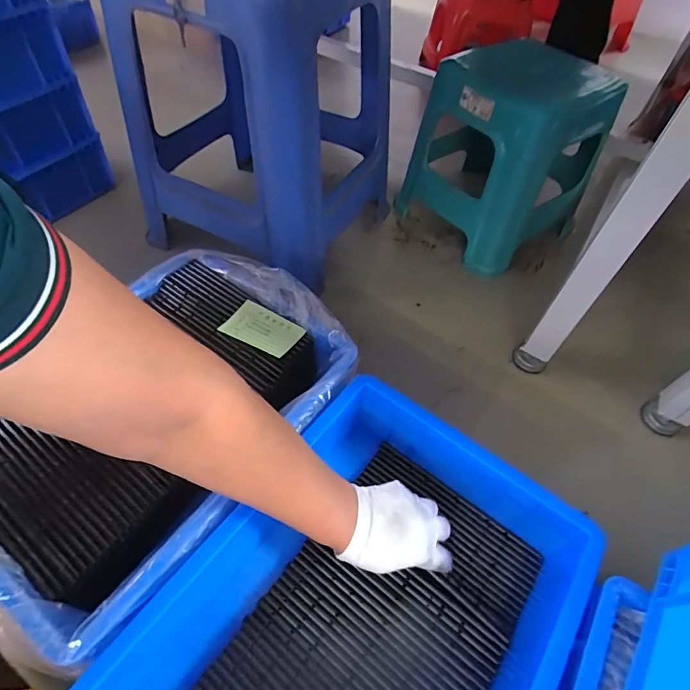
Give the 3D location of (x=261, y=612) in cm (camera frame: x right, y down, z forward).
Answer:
(-8.7, 27.7, 44.8)

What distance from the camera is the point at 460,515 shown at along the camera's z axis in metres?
0.52

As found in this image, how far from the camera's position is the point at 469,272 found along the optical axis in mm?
794

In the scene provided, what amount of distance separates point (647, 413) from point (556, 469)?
162 millimetres

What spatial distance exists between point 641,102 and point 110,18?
1.18 metres

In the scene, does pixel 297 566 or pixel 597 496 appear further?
pixel 597 496

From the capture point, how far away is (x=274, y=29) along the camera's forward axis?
0.48 metres

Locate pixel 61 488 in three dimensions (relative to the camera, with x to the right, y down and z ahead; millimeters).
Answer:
(-293, 148, 446)

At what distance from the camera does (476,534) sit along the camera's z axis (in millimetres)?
505

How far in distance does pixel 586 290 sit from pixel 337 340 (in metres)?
0.31

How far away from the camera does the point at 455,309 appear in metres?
0.72

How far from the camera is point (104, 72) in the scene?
1.43m

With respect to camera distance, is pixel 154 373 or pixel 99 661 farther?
pixel 99 661

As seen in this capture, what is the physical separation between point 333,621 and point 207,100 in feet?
4.77

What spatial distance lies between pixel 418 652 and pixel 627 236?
47.9 centimetres

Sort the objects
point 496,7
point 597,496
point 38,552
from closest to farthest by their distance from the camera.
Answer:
point 38,552 < point 597,496 < point 496,7

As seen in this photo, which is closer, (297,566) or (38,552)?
(38,552)

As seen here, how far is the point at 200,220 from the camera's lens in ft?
2.31

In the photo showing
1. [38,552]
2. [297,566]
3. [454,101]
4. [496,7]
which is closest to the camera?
[38,552]

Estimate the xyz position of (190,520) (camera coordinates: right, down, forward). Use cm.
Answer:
(-14.6, 16.6, 40.9)

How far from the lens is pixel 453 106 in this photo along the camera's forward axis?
0.66 metres

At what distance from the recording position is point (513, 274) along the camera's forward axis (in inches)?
30.05

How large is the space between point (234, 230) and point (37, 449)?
1.311 feet
